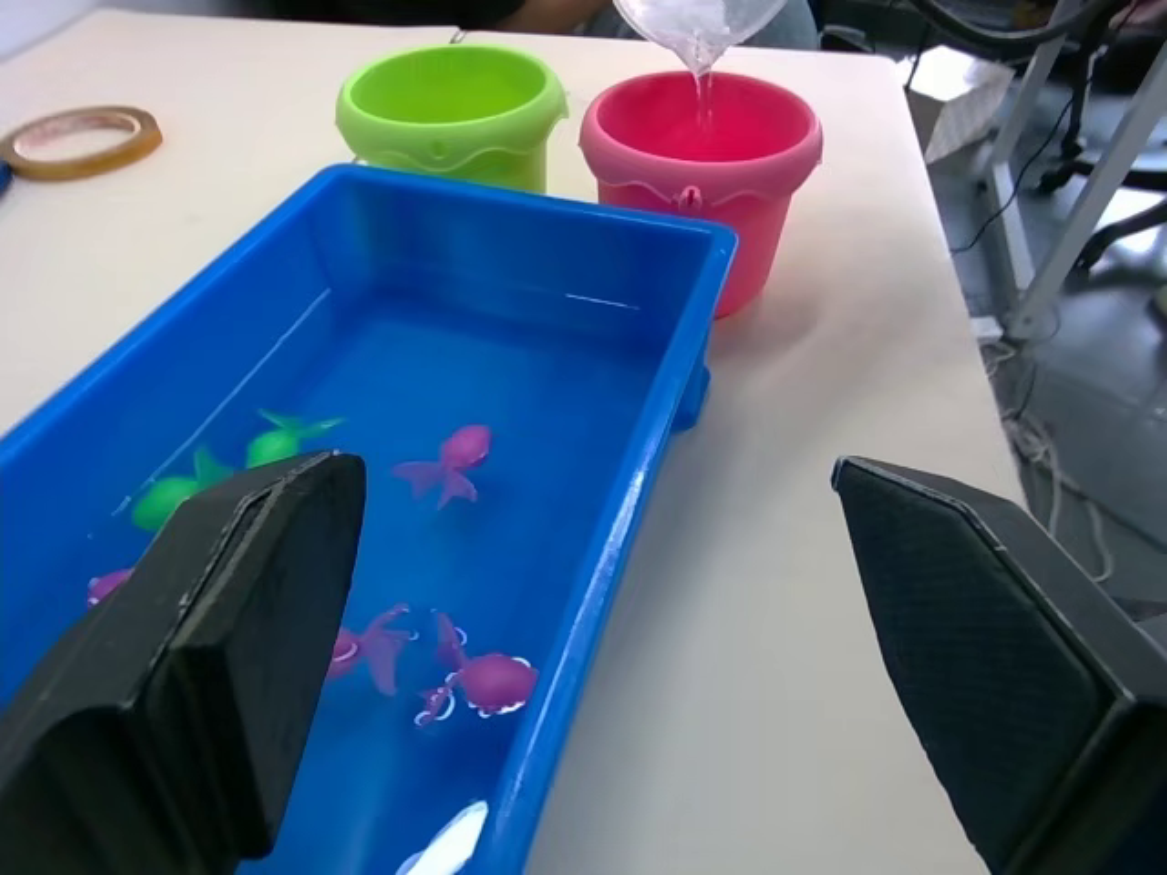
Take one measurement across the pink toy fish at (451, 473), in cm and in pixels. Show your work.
Physical size ≈ 3.4 cm
Endpoints: (414, 495), (488, 452)
Size in the image = √((488 - 414)² + (495 - 452)²) = 86 px
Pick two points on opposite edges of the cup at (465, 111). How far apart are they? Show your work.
Physical size ≈ 10.9 cm
Endpoints: (341, 90), (553, 126)
Size in the image = √((553 - 341)² + (126 - 90)²) = 215 px
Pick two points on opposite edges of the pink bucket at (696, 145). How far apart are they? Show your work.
Physical size ≈ 11.4 cm
Endpoints: (630, 80), (781, 229)
Size in the image = √((781 - 630)² + (229 - 80)²) = 212 px
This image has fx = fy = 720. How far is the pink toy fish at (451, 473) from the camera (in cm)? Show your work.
Depth = focal length · physical size / size in the image = 720 · 3.4 / 86 = 28.5 cm
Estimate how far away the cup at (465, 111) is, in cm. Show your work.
Depth = focal length · physical size / size in the image = 720 · 10.9 / 215 = 36.5 cm
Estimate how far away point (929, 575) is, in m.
0.08
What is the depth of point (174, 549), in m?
0.06
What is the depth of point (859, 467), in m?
0.09
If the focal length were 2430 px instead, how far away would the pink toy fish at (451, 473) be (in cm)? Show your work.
Depth = focal length · physical size / size in the image = 2430 · 3.4 / 86 = 96.1 cm
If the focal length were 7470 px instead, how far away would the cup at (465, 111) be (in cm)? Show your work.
Depth = focal length · physical size / size in the image = 7470 · 10.9 / 215 = 378.7 cm
